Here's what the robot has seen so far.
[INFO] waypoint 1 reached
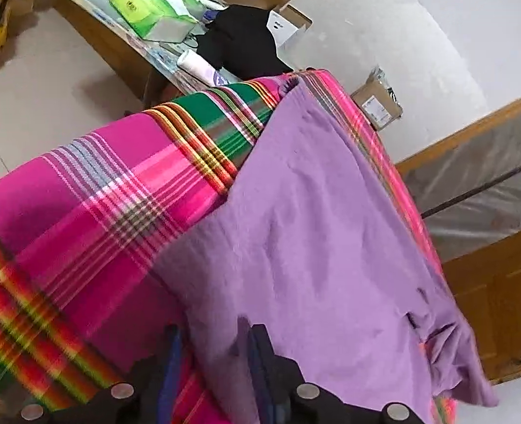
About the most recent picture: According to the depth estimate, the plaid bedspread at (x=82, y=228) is 109 mm from the camera.
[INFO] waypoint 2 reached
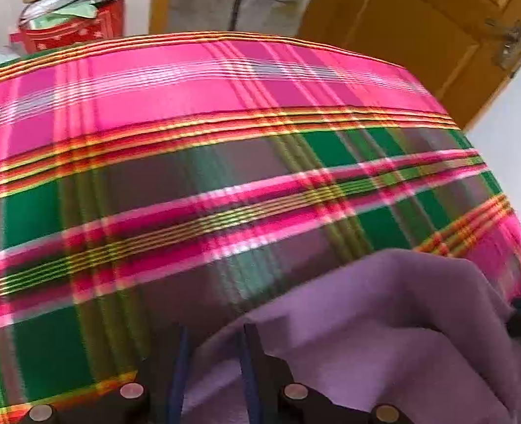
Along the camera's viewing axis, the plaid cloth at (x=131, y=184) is 145 mm out.
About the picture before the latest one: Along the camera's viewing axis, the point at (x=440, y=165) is 1555 mm out.
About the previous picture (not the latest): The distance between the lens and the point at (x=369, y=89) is 1194 mm.
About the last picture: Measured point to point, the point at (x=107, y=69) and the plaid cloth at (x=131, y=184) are 120 mm apart.
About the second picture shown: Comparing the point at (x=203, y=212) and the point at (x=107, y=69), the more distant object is the point at (x=107, y=69).
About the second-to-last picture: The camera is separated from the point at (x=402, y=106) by 1275 mm.
